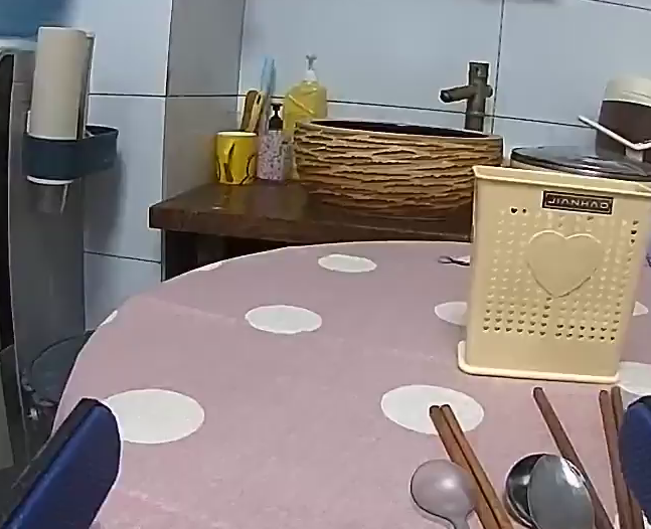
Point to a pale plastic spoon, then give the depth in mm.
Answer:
(447, 493), 301 mm

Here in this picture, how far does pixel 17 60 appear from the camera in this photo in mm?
798

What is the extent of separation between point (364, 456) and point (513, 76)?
1.151 m

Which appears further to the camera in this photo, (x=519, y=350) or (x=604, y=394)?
(x=519, y=350)

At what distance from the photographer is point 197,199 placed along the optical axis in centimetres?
109.1

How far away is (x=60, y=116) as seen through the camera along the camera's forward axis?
838 millimetres

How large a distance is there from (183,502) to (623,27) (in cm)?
136.0

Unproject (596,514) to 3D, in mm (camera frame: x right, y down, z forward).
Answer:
(141, 135, 288)

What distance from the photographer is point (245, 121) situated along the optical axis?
1.349m

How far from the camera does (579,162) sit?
0.954m

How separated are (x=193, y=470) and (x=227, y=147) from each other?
3.233ft

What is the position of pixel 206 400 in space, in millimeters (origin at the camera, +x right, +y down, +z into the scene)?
(-81, 93, 409)

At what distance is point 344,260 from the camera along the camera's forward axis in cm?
75.6

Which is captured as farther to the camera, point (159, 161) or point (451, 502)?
point (159, 161)

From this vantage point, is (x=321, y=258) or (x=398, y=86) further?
(x=398, y=86)

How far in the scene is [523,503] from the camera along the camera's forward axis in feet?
0.958

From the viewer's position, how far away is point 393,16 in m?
1.303

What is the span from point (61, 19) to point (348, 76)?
64.5 centimetres
